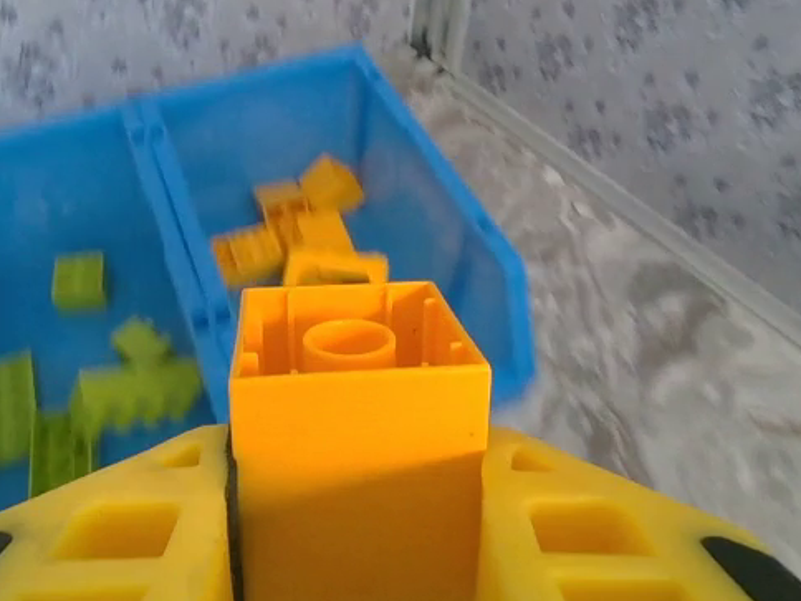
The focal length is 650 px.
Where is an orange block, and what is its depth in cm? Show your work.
Location: (359, 383)
Opposite edges: (234, 451), (484, 451)
Span in the image = 484 − 234 = 250 px
Actual span ≈ 2.9 cm
Distance from the camera = focal length × actual span / span in the image = 650 × 2.9 / 250 = 7.5 cm
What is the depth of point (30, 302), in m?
0.429
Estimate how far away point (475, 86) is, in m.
0.663
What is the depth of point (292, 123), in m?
0.452
